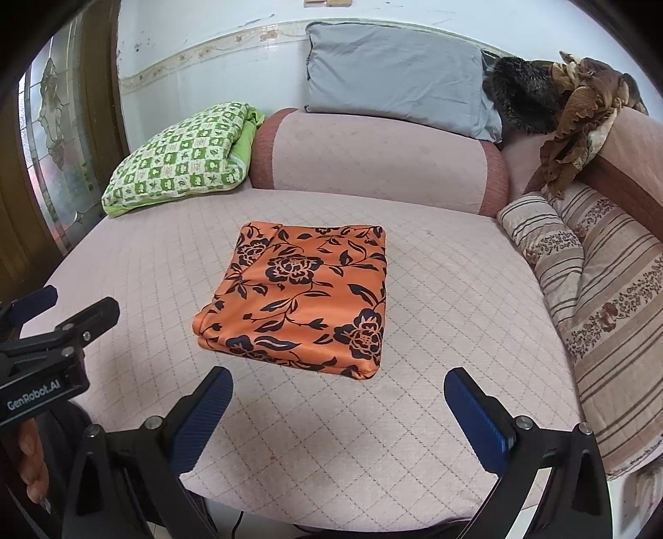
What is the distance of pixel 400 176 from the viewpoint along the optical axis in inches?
25.09

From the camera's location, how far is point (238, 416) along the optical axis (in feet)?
0.813

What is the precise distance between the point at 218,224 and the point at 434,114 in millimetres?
689

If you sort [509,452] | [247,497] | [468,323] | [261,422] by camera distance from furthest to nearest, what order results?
1. [468,323]
2. [261,422]
3. [247,497]
4. [509,452]

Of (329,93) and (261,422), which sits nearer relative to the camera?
(261,422)

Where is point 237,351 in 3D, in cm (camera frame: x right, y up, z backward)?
(-12.2, -7.6, -29.3)

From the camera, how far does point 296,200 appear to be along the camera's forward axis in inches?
24.43

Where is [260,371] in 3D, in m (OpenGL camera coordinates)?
(-0.092, -0.099, -0.292)

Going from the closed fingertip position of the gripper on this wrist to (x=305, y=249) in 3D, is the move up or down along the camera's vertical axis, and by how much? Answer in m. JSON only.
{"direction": "up", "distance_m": 0.101}

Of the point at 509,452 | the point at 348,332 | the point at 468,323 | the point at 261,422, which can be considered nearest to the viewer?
the point at 509,452

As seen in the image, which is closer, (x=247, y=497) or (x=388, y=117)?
(x=247, y=497)

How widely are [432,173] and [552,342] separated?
0.521m

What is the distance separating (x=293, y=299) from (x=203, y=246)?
0.950 feet

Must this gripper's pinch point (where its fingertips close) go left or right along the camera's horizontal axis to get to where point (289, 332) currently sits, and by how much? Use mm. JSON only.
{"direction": "left", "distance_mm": 53}

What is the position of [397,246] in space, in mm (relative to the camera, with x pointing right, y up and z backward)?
(122, 86, -492)

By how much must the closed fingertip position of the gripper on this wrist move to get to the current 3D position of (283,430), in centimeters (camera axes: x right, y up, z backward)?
(-5.7, -11.4, -11.3)

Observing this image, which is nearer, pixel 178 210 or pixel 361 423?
pixel 361 423

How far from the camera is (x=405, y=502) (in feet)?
0.612

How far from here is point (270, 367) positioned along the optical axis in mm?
298

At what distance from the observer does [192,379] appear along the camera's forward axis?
0.272 meters

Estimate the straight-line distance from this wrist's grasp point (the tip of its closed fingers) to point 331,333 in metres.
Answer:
0.163

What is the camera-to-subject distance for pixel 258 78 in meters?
0.693

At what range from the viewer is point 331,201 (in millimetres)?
631

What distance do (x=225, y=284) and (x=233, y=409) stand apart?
6.74 inches

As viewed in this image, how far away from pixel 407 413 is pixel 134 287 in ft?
1.655

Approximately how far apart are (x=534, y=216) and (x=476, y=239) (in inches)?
7.58

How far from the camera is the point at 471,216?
62.6 cm
